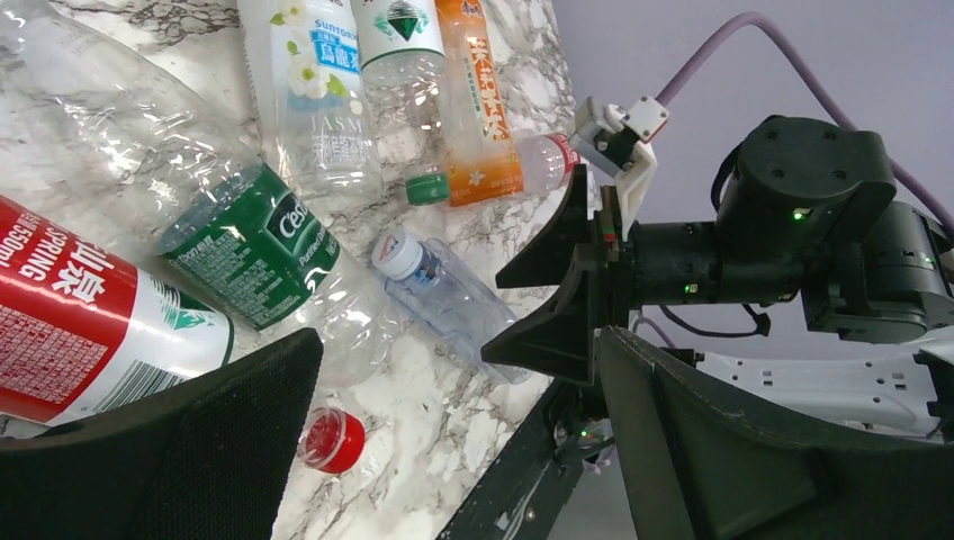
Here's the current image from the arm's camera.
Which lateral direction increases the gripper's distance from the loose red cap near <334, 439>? right
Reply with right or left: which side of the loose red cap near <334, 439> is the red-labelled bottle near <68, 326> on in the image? left
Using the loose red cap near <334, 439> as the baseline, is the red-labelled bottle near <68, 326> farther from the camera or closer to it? closer
